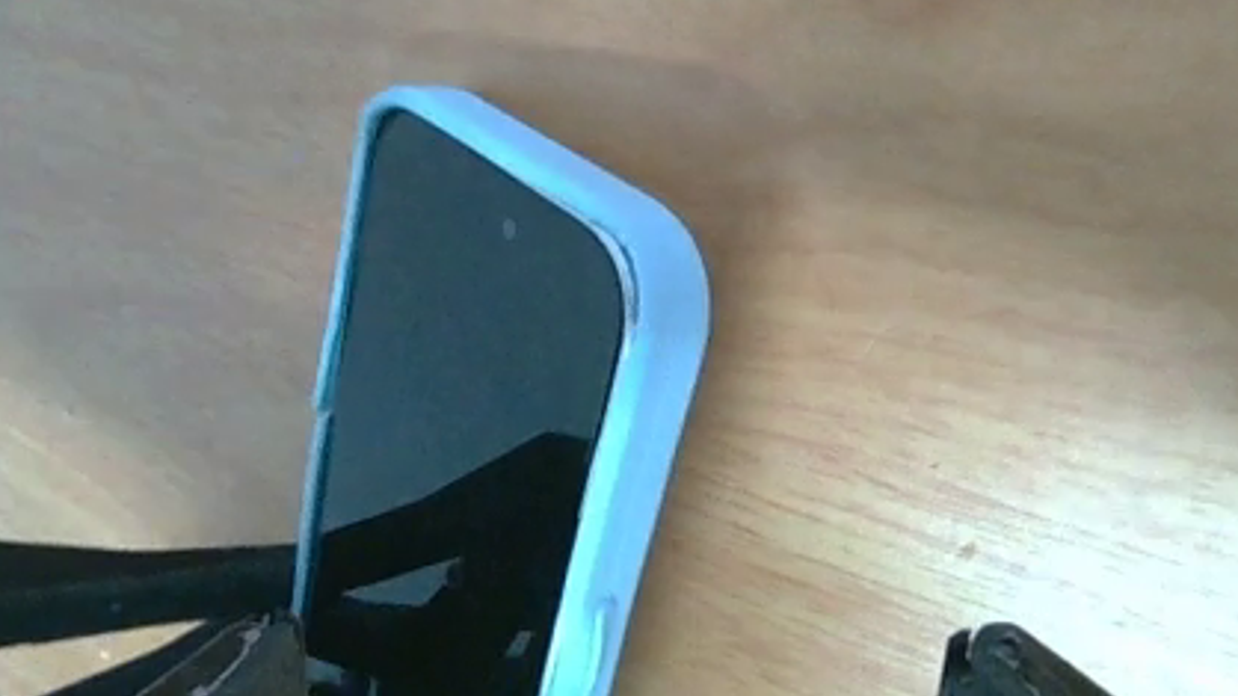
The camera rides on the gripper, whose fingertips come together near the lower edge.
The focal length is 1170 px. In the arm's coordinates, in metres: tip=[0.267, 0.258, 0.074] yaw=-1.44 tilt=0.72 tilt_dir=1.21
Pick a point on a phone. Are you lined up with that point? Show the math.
Phone: at (522, 303)
Going straight down, the gripper lands at: (936, 493)
Offset right in the image ≈ -0.050 m
Offset up in the image ≈ 0.022 m
Image right, in the arm's axes = (cos(yaw), sin(yaw)) = (cos(-1.44), sin(-1.44)) = (0.130, -0.991)
Image up, in the arm's axes = (-sin(yaw), cos(yaw)) = (0.991, 0.130)
Move = offset right × image right + offset up × image up = -0.050 × (0.130, -0.991) + 0.022 × (0.991, 0.130) = (0.015, 0.052) m
Target = tip + move = (0.267, 0.258) + (0.015, 0.052) = (0.282, 0.310) m
Distance to move = √(0.015² + 0.052²) = 0.054 m
Lined up (within 0.02 m)? 0.054 ≥ 0.02, so no
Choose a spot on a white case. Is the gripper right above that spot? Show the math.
White case: at (656, 253)
Going straight down, the gripper lands at: (936, 493)
Offset right in the image ≈ -0.024 m
Offset up in the image ≈ 0.030 m
Image right, in the arm's axes = (cos(yaw), sin(yaw)) = (cos(-1.44), sin(-1.44)) = (0.130, -0.991)
Image up, in the arm's axes = (-sin(yaw), cos(yaw)) = (0.991, 0.130)
Move = offset right × image right + offset up × image up = -0.024 × (0.130, -0.991) + 0.030 × (0.991, 0.130) = (0.027, 0.028) m
Target = tip + move = (0.267, 0.258) + (0.027, 0.028) = (0.294, 0.286) m
Distance to move = √(0.027² + 0.028²) = 0.039 m
Lined up (within 0.02 m)? 0.039 ≥ 0.02, so no
